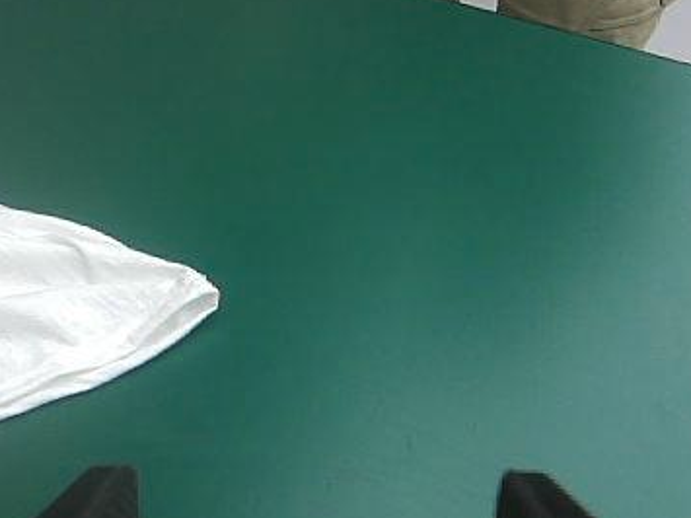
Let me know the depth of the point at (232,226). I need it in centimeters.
Approx. 56.9 centimeters
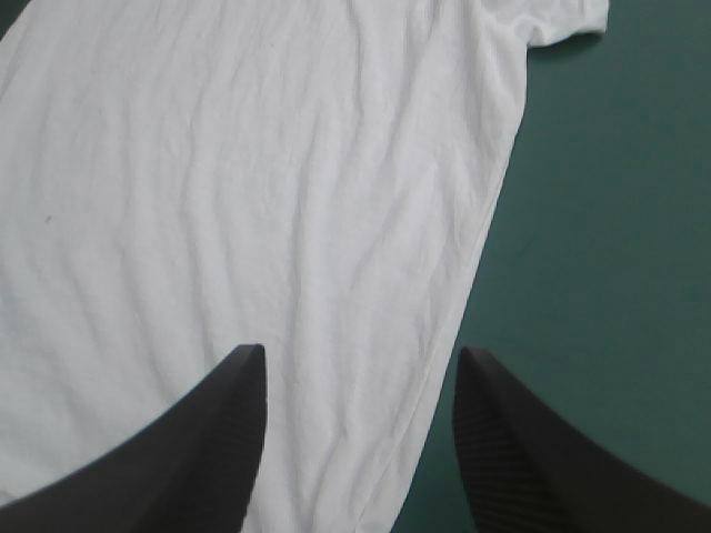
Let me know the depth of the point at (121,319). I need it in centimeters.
Approx. 35.7 centimeters
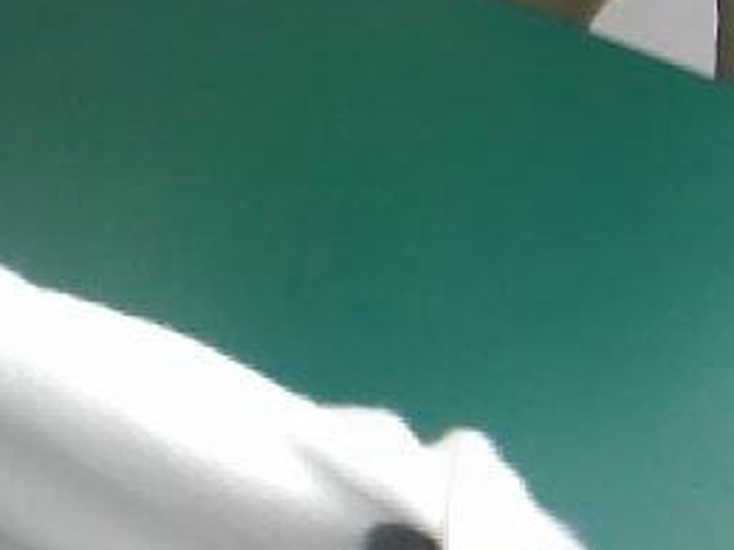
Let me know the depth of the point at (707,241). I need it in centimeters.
Approx. 67.3 centimeters
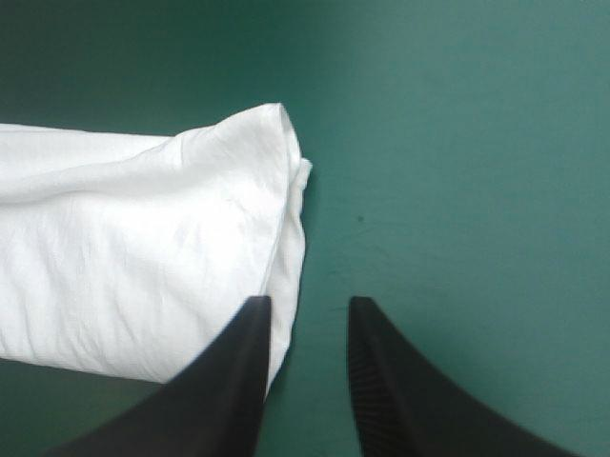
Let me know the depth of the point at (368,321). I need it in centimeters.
Approx. 10.3 centimeters
